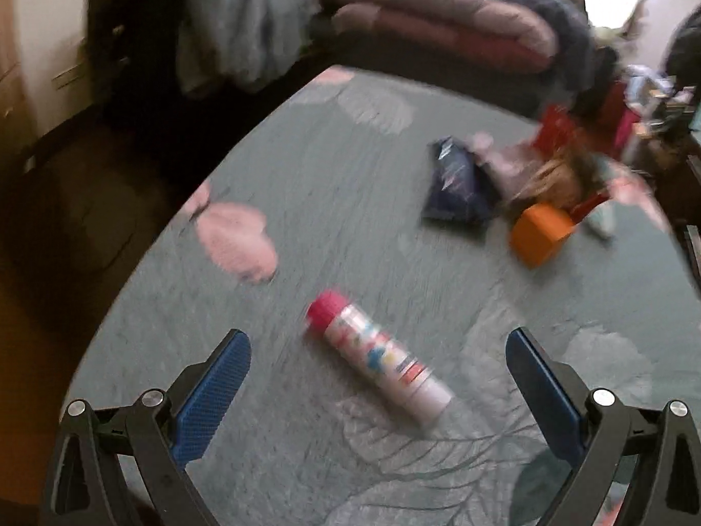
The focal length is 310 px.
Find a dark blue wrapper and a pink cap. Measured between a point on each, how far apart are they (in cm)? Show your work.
Dark blue wrapper: at (456, 181), depth ≈ 24.8 cm
Pink cap: at (327, 309), depth ≈ 15.6 cm
Offset across the image ≈ 12.3 cm
Depth offset = 24.8 − 15.6 = 9.2 cm
Total distance = √(offset across the image² + depth offset²) = √(12.3² + 9.2²) = 15.4 cm
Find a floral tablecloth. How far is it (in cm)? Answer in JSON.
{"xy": [331, 207], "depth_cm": 23.3}
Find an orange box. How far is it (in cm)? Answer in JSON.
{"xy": [540, 235], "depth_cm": 20.7}
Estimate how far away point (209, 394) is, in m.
0.074
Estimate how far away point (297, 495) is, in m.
0.109
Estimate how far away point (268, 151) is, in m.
0.268
